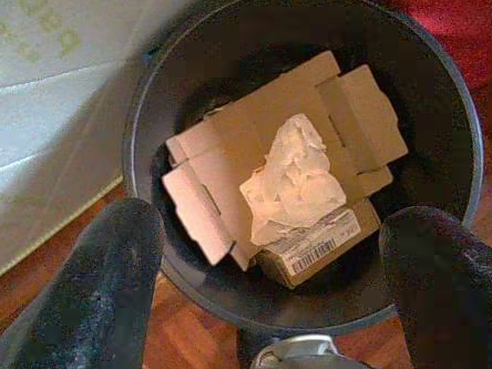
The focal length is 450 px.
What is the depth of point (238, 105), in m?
0.487
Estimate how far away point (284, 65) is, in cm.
47.0
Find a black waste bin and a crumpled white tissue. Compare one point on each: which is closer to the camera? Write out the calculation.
Black waste bin: at (440, 112), depth: about 38.9 cm
Crumpled white tissue: at (291, 180), depth: about 48.2 cm
Comparison: 38.9 < 48.2
Answer: black waste bin
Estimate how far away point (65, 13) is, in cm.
26.9
